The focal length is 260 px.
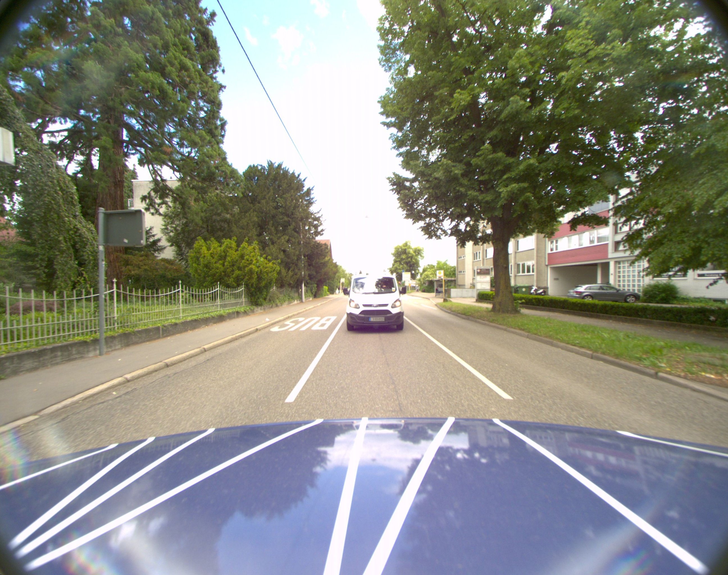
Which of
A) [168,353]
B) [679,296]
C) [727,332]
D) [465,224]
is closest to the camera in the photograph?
[168,353]

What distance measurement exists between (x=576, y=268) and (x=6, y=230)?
42.2 m

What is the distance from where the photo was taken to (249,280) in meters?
13.2

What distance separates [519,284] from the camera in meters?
30.1

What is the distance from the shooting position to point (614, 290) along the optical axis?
19008 millimetres

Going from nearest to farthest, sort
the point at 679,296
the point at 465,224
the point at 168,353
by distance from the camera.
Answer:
the point at 168,353
the point at 465,224
the point at 679,296

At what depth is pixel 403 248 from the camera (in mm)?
72006

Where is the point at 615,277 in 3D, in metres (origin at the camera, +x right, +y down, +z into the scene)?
(22.22, -1.13, 22.69)

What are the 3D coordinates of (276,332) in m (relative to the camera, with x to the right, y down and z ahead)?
(-3.49, 1.64, 10.02)

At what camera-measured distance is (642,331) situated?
8400 mm

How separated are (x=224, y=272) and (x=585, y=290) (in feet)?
81.8

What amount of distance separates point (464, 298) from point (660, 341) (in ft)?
68.9

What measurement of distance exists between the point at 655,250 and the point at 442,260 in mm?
54078

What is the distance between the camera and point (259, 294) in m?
14.5

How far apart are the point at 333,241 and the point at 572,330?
5640cm

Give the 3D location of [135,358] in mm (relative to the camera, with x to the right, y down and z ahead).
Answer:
(-5456, 1601, 6055)

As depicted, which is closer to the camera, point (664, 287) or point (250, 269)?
point (250, 269)

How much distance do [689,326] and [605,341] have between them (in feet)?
14.9

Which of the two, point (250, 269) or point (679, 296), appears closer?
point (250, 269)

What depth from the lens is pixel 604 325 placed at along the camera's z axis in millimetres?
9690

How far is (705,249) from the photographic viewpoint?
637 centimetres

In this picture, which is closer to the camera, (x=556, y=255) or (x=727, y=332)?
(x=727, y=332)

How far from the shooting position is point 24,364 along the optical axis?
452cm
